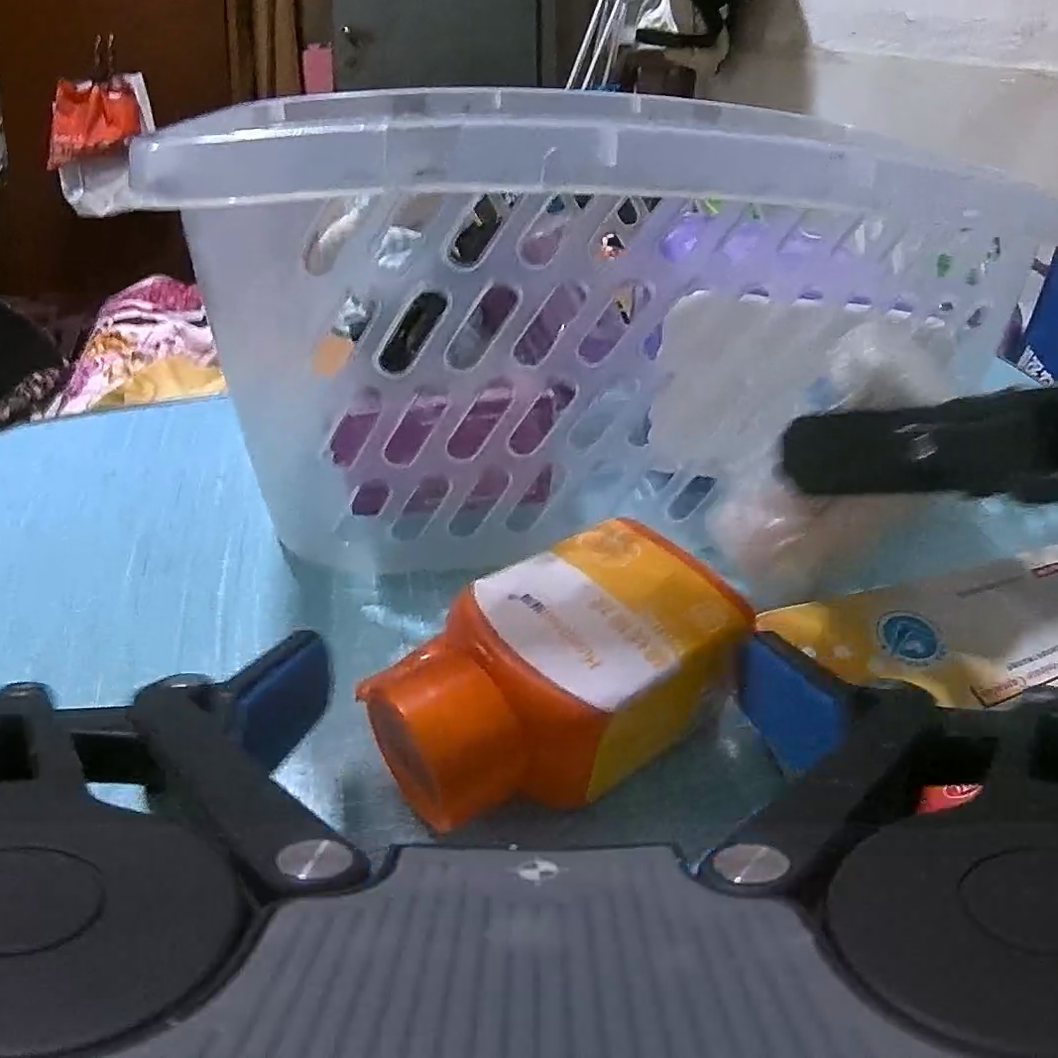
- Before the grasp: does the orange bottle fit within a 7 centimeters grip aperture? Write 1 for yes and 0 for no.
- 1
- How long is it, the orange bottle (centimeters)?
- 8.1 centimeters.
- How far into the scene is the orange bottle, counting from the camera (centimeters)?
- 14.1 centimeters.
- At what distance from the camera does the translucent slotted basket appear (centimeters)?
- 16.9 centimeters.
